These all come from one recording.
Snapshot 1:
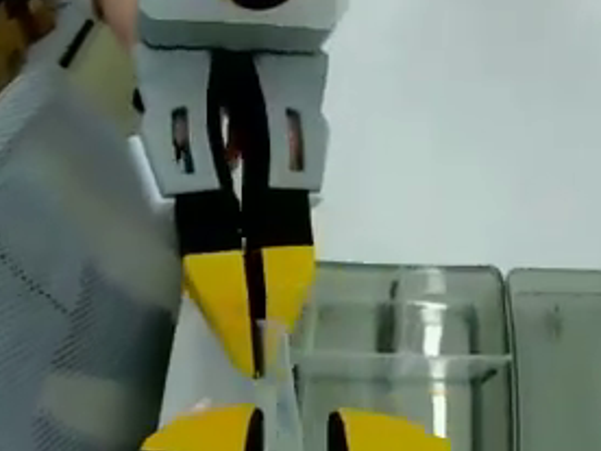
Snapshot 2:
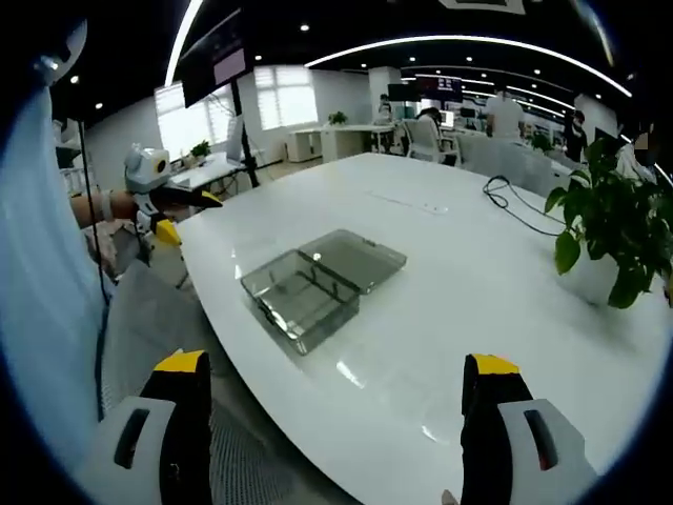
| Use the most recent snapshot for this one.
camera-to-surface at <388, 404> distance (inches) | 8 |
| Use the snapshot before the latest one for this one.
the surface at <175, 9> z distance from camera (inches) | 5 |
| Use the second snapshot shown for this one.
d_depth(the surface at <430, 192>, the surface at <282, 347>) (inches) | 16 |
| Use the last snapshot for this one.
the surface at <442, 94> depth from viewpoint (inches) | 75 |
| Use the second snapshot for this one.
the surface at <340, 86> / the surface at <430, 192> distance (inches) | 234 |
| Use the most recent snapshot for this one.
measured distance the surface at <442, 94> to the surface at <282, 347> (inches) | 116 |
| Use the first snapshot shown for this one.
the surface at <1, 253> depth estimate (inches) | 9 |
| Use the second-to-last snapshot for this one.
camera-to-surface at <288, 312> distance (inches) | 6 |
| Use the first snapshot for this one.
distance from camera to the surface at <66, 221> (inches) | 11 |
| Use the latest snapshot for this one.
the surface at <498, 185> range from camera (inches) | 29 |
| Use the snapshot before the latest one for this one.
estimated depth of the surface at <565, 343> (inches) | 9 |
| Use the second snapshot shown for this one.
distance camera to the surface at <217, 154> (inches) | 120 |
